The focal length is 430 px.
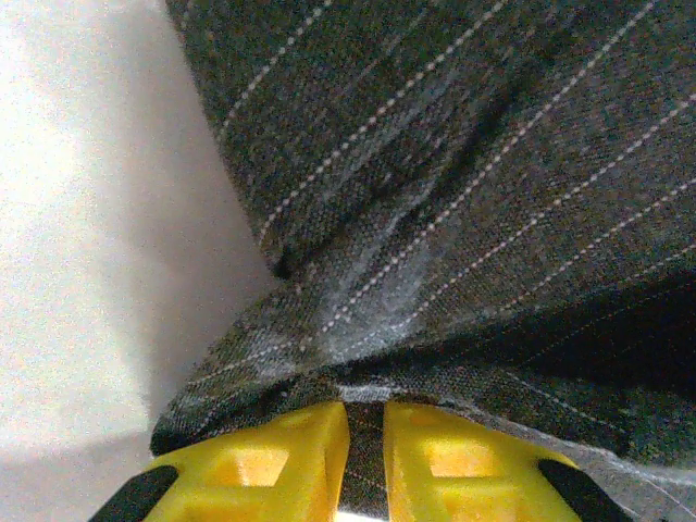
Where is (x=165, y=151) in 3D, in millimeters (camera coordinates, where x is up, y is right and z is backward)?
(16, -27, -64)

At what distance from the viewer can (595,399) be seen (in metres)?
0.088

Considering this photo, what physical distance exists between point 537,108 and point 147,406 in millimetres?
84

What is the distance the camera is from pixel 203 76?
2.39 inches

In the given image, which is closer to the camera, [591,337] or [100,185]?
[100,185]

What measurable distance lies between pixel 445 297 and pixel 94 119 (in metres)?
0.061

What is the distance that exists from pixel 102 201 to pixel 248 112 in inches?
1.01

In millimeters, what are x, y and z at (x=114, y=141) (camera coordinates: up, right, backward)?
(17, -34, -61)

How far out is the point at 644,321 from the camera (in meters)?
0.086

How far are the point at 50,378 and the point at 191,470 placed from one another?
0.029m

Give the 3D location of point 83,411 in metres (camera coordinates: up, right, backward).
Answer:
(-0.026, -0.046, -0.073)

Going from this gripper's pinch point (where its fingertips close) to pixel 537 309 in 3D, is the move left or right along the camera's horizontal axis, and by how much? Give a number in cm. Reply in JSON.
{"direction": "right", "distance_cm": 3.3}

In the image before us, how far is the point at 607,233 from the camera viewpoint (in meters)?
0.073

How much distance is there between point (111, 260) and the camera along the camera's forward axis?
0.220 feet

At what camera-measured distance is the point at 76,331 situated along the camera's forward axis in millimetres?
69

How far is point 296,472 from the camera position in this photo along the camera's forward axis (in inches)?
2.46

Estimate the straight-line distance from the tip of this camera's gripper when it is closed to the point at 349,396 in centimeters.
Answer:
1.6

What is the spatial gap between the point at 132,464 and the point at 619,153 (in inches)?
4.01

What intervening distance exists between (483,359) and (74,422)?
2.99 inches

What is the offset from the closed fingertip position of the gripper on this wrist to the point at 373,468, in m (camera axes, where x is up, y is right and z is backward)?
(-0.009, 0.004, 0.003)

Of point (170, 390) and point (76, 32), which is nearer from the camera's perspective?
point (76, 32)

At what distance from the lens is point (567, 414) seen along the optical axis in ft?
0.279

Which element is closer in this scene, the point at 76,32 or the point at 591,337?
the point at 76,32

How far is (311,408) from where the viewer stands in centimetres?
8.5
